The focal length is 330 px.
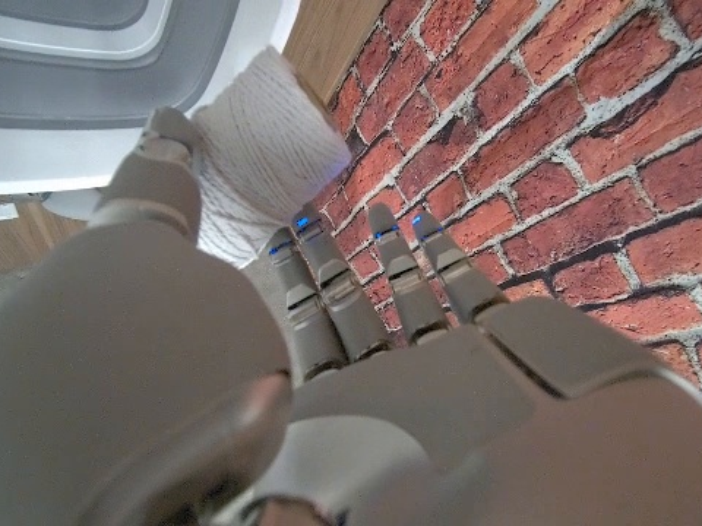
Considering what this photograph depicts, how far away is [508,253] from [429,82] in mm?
293

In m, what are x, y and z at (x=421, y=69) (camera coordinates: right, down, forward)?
(0.120, -0.297, 0.549)

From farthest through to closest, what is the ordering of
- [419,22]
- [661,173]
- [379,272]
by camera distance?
[379,272], [419,22], [661,173]

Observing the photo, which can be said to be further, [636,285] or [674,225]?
[636,285]

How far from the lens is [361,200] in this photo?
747 mm

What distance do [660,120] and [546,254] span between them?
193 mm

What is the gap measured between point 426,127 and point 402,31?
0.145 meters

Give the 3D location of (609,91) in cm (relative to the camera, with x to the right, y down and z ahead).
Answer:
(30.6, -18.6, 38.1)

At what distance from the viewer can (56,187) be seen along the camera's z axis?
26.2cm

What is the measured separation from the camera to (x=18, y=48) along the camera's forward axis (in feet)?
0.853

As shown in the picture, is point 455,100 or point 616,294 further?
point 455,100

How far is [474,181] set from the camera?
0.543 meters

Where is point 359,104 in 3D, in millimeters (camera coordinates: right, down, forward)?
(18, -292, 665)

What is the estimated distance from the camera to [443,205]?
1.988ft

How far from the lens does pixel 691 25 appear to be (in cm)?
31.9

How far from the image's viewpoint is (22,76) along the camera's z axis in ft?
0.846

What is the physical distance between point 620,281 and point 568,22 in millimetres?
306

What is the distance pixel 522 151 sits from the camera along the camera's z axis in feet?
1.545

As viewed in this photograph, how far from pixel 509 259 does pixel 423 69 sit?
32.4 centimetres

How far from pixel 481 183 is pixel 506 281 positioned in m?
0.158

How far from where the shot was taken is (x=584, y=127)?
408 mm

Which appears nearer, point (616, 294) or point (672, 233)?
point (672, 233)

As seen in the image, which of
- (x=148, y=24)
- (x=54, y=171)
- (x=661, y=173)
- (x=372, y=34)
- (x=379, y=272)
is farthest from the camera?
(x=379, y=272)
